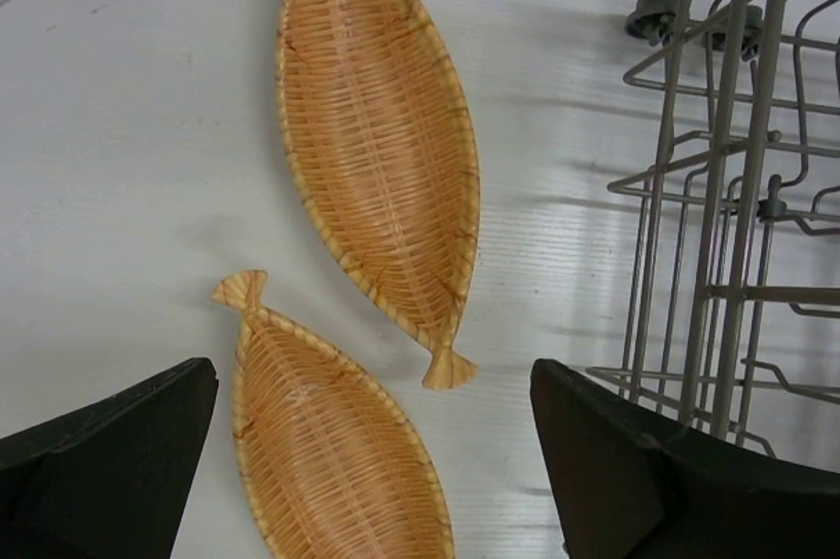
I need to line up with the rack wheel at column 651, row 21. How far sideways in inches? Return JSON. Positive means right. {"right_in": 6.3}
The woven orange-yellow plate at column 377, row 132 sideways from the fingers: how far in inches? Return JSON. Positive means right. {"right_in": -0.3}
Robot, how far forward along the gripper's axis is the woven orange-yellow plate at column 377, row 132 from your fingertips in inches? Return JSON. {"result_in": 8.2}
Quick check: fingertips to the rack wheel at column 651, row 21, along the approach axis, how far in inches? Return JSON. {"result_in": 10.2}
